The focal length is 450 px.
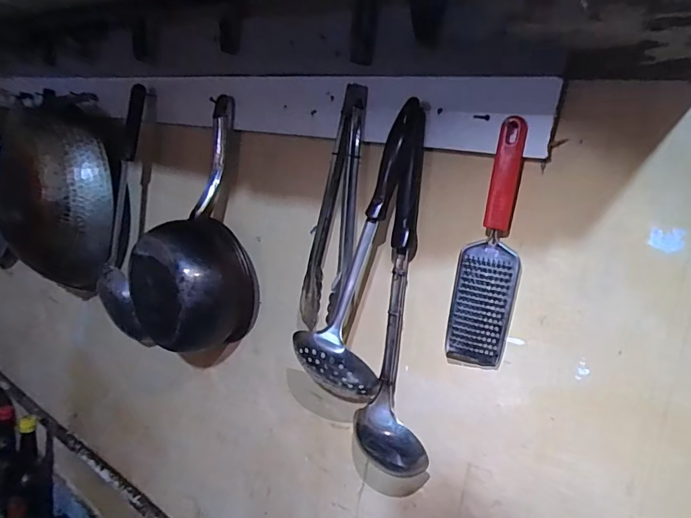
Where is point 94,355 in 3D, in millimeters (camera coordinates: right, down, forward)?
(-517, 199, 936)

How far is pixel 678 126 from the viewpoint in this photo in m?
0.353

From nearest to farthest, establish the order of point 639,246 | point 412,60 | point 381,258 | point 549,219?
point 639,246 → point 549,219 → point 412,60 → point 381,258

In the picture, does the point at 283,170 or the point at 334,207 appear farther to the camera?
the point at 283,170

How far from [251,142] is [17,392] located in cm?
102.8

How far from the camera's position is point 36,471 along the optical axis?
1.008 metres

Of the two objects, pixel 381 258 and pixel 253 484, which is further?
pixel 253 484

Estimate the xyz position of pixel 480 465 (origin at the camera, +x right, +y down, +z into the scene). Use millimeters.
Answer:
(137, 209, 460)

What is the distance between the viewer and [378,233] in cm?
50.7

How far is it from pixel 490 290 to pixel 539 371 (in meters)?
0.086

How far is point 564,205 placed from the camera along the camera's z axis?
0.405 meters

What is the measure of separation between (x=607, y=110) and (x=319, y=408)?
1.453 ft

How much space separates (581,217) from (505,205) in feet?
0.212

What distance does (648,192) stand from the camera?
36.7cm

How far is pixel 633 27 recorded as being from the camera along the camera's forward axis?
0.259m

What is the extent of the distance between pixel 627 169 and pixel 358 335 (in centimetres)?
32.0

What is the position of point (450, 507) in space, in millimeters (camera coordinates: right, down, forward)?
(111, 264, 483)

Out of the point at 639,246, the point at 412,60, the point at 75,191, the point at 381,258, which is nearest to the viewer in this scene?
the point at 639,246

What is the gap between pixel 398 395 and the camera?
0.506 m

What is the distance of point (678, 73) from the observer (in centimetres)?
34.3

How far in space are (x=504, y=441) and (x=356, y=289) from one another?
0.222 metres

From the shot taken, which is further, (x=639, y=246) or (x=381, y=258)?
(x=381, y=258)

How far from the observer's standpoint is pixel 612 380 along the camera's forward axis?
1.271 feet
